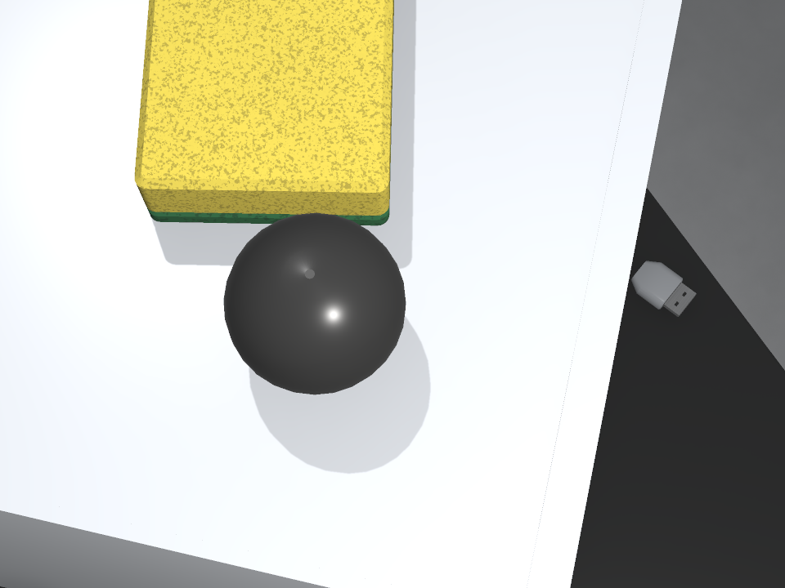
From the viewpoint of this photo, the ball located at x=315, y=304 is 32 centimeters away.
From the viewpoint of this photo, the point at x=395, y=17 is 39 centimeters away.
From the viewpoint of this photo, the plug located at x=662, y=287 is 67 centimeters away.
